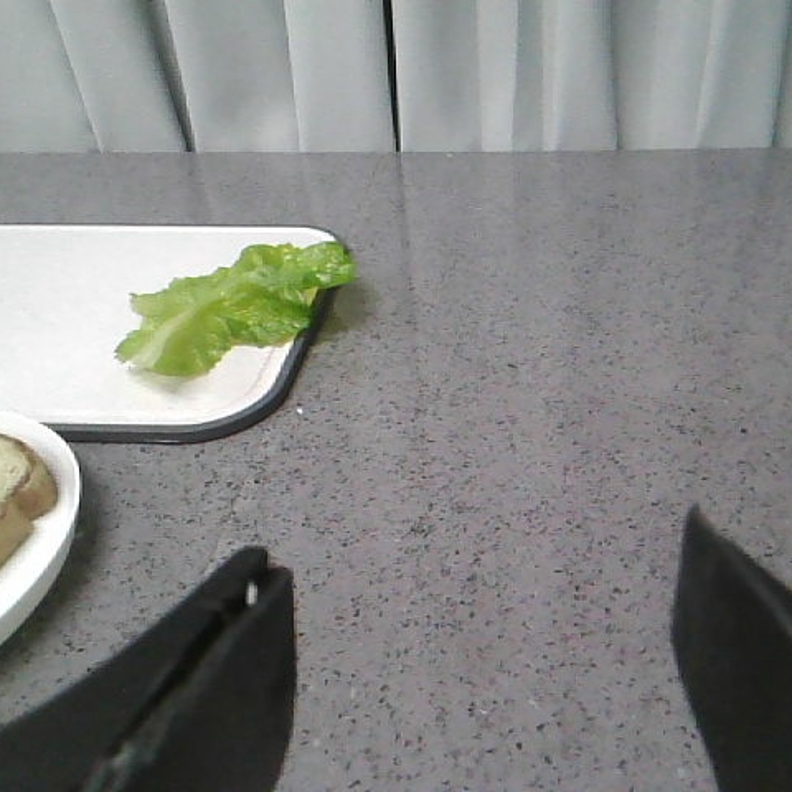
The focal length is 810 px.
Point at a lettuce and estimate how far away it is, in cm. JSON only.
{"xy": [254, 304], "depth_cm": 47.9}
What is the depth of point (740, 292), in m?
0.516
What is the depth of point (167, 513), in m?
0.360
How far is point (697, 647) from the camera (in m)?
0.105
